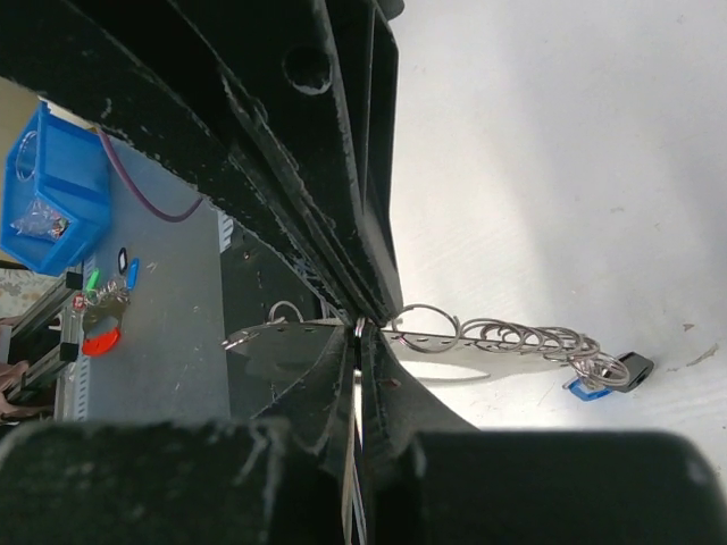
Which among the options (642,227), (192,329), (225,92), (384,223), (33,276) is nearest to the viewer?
(225,92)

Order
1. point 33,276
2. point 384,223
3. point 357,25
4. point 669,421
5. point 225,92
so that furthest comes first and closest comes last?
point 33,276 → point 669,421 → point 384,223 → point 357,25 → point 225,92

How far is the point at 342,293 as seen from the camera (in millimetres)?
130

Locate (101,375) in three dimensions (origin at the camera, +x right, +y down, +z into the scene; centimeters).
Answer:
(-36.8, 14.5, 68.4)

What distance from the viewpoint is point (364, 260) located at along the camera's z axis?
122mm

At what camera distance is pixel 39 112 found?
0.79 metres

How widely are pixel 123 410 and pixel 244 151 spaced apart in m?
0.63

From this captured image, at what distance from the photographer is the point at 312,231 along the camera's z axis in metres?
0.12

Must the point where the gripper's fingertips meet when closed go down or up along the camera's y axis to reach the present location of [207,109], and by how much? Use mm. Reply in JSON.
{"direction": "up", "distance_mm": 49}

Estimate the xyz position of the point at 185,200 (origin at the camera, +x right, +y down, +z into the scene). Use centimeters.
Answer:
(-23.3, -9.4, 64.1)

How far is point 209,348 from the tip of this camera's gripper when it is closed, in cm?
42.1

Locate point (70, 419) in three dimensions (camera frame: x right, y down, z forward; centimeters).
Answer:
(-43.2, 21.7, 71.6)

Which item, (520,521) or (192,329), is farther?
(192,329)

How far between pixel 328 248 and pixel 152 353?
56.1 cm

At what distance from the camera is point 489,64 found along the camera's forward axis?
14.92 inches

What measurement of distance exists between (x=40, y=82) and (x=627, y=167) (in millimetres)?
305

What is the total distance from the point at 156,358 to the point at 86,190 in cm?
35.0

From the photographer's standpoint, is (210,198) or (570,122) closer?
(210,198)

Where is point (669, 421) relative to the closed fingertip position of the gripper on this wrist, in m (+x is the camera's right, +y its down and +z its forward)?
(0.160, 0.058, 0.102)

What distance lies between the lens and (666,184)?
279 millimetres

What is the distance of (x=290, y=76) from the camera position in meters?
0.08

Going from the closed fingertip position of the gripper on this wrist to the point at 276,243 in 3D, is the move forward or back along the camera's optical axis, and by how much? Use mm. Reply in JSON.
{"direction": "back", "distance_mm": 34}

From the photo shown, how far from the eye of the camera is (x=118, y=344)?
672mm

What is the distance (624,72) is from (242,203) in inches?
11.86

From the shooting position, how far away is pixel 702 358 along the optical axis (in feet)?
0.82

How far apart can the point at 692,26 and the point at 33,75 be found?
34.6 centimetres
